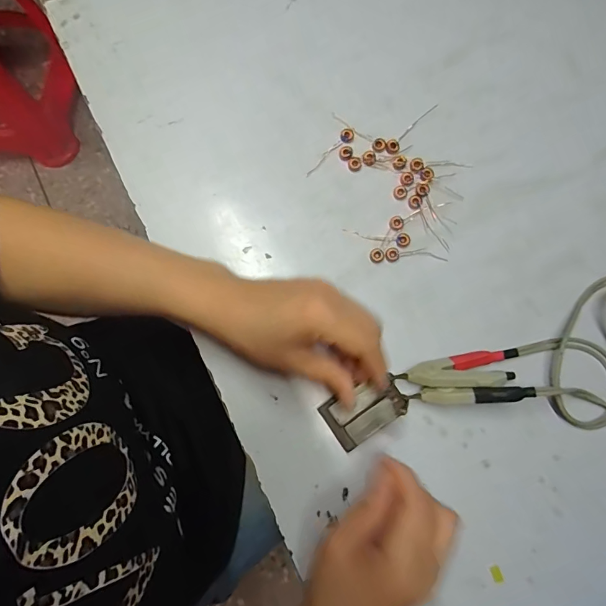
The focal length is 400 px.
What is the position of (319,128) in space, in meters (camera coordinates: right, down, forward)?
(0.016, -0.170, 0.393)

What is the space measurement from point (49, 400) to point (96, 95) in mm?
326

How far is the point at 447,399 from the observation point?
327mm

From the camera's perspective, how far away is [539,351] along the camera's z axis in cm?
35.4

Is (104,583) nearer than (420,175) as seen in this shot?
Yes

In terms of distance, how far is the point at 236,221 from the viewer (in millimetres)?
374

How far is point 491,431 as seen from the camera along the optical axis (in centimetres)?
34.3

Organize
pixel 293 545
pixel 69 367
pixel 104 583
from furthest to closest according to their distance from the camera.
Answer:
pixel 293 545, pixel 69 367, pixel 104 583

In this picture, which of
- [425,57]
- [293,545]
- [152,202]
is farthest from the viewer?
[425,57]

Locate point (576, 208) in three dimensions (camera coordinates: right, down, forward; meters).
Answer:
(0.262, -0.091, 0.386)

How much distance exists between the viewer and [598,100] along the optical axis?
40.9 centimetres

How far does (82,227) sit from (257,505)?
12.99 inches

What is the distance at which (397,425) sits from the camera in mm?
340

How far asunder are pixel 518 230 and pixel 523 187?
0.149ft

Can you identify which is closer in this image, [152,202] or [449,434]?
[449,434]

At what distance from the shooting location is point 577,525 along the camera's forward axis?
0.33 metres

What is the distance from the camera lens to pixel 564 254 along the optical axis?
37.6 centimetres

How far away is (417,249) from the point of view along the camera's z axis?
37.0 cm

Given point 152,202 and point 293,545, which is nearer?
point 293,545

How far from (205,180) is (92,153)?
3.348ft

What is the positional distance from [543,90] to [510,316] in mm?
243

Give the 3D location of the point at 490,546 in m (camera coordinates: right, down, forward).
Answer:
(0.153, 0.199, 0.329)

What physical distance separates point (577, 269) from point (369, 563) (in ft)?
1.03
